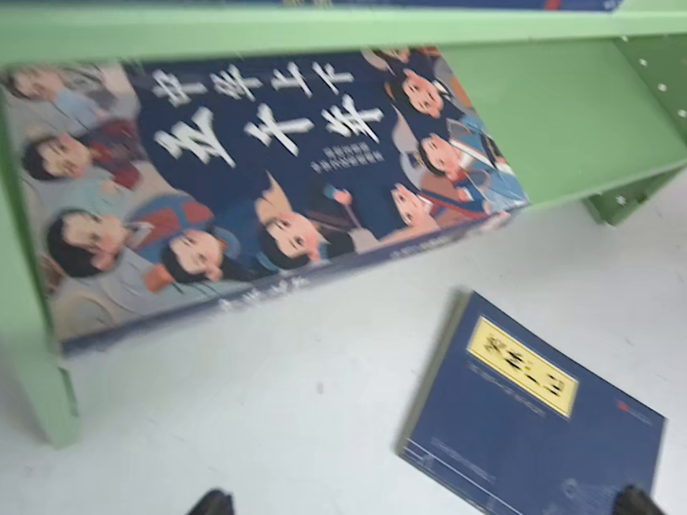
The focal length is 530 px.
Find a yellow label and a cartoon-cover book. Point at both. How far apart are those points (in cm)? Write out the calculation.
Yellow label: pixel (494, 346), depth ≈ 41.5 cm
Cartoon-cover book: pixel (215, 182), depth ≈ 23.4 cm
Offset across the image ≈ 18.5 cm
Depth offset = 41.5 − 23.4 = 18.1 cm
Straight-line distance = √(offset across the image² + depth offset²) = √(18.5² + 18.1²) = 25.9 cm
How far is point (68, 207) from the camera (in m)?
0.204
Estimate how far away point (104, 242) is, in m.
0.202
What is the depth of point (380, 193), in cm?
26.9
